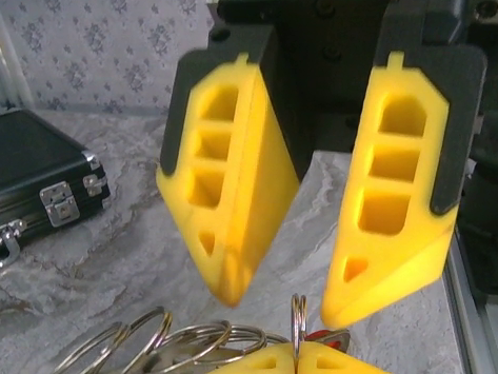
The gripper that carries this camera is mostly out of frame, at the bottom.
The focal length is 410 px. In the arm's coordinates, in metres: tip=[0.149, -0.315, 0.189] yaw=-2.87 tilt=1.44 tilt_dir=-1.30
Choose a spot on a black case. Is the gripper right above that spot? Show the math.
Black case: at (21, 179)
Spot straight below the gripper: below the image
Gap right in the image ≈ -0.246 m
Gap up in the image ≈ 0.263 m
Image right, in the arm's axes = (cos(yaw), sin(yaw)) = (cos(-2.87), sin(-2.87)) = (-0.963, -0.268)
Image up, in the arm's axes = (-sin(yaw), cos(yaw)) = (0.268, -0.963)
Move = gap right × image right + gap up × image up = -0.246 × (-0.963, -0.268) + 0.263 × (0.268, -0.963) = (0.307, -0.187) m
Goal = tip + move = (0.149, -0.315) + (0.307, -0.187) = (0.456, -0.502) m
Length of the move = √(0.307² + (-0.187)²) = 0.359 m
Lined up (within 0.02 m)? 0.359 ≥ 0.02, so no
